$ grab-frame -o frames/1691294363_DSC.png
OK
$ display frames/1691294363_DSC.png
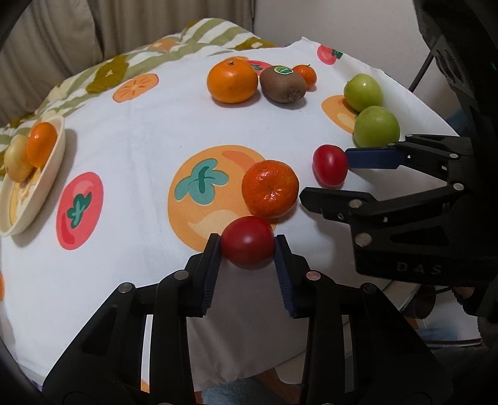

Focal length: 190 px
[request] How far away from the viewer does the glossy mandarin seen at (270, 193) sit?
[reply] Approximately 0.121 metres.
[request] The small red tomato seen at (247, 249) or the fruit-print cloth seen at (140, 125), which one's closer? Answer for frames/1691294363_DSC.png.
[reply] The small red tomato.
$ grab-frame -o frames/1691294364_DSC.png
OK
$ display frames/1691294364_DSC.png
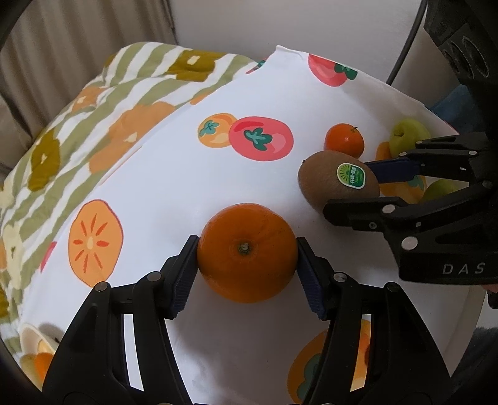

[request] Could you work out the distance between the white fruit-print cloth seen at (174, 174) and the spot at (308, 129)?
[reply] Approximately 0.139 metres.
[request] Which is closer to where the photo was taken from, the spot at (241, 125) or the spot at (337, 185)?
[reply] The spot at (337, 185).
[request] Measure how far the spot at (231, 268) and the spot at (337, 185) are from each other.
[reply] Approximately 0.083 metres.
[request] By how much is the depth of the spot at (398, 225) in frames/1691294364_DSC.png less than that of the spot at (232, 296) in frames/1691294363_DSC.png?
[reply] 0.045 metres.
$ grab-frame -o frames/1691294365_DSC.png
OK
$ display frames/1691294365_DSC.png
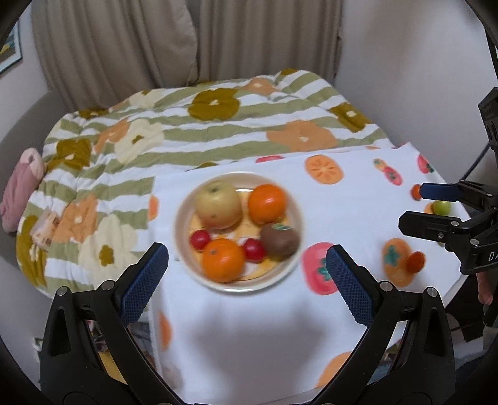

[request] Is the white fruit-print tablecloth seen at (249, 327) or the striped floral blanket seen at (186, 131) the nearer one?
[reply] The white fruit-print tablecloth.
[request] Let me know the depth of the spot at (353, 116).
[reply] Approximately 0.817 metres.
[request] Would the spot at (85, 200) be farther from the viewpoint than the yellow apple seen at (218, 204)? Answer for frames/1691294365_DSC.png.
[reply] Yes.
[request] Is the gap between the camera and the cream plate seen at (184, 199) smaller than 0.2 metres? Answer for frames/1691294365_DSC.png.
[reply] No.
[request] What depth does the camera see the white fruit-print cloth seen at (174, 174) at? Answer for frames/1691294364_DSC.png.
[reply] Approximately 0.164 metres.
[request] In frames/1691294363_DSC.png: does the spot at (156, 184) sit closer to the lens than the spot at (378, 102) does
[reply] Yes.
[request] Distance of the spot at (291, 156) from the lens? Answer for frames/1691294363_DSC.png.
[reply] Approximately 0.170 metres.
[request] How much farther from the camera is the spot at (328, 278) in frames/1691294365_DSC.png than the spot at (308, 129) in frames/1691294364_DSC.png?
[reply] 0.064 metres.
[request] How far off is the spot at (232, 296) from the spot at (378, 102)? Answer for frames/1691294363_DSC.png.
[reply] Approximately 0.261 metres.
